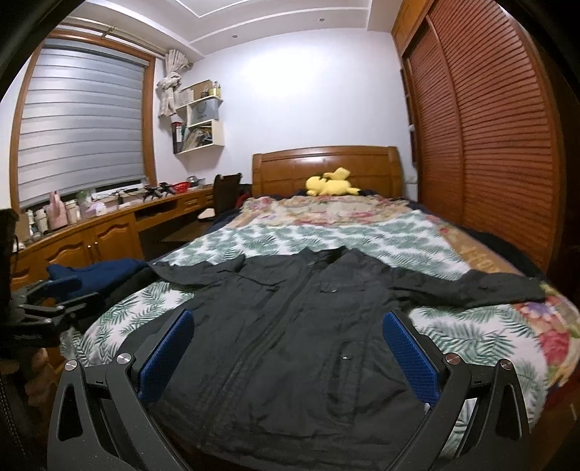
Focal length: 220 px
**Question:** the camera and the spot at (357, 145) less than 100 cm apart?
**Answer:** no

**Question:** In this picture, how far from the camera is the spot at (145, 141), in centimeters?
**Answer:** ~159.0 cm

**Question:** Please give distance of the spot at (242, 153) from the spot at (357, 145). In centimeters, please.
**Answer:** ~115.2 cm

